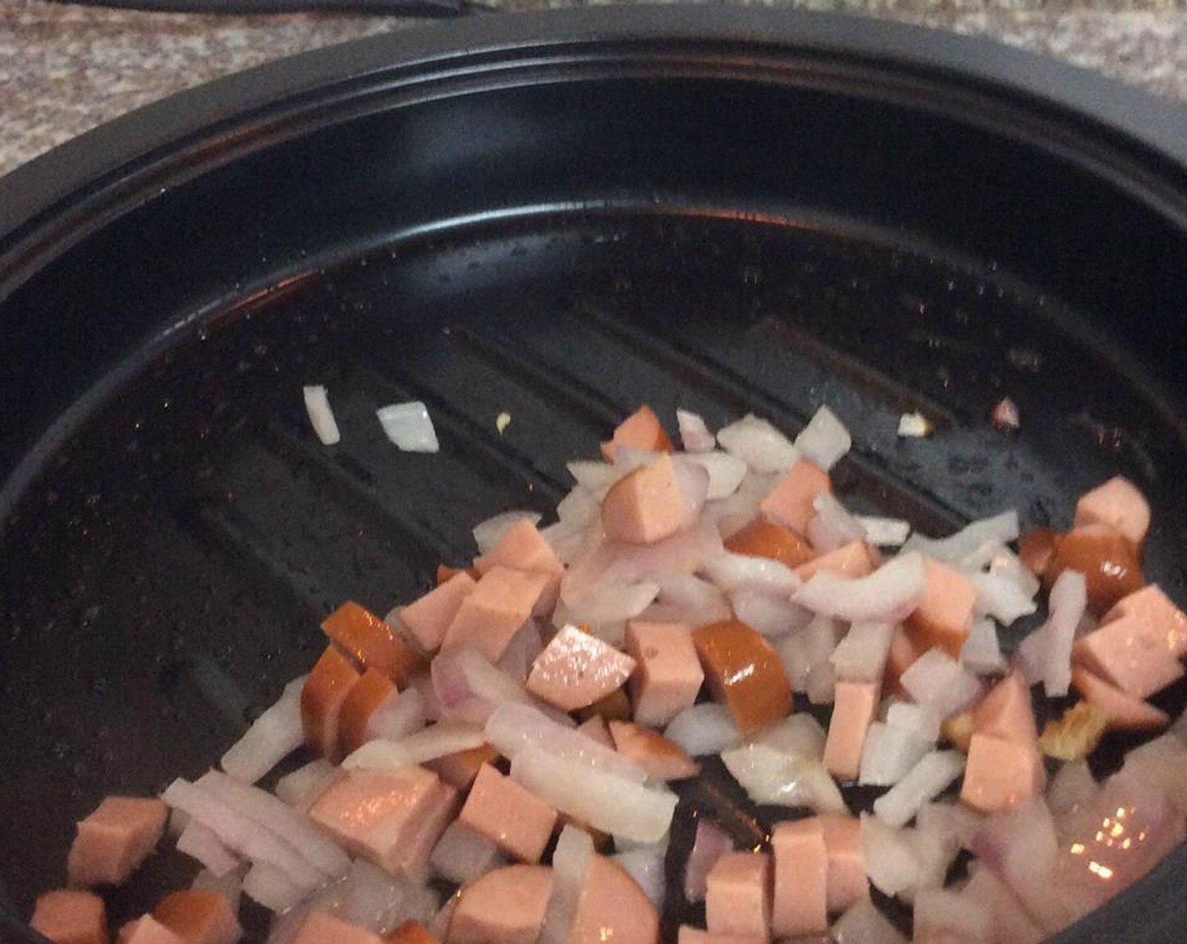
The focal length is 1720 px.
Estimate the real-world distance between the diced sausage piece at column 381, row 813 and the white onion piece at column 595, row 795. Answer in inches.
1.4 inches.
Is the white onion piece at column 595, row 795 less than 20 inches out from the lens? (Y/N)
Y.
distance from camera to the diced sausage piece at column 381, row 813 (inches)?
11.1 inches.
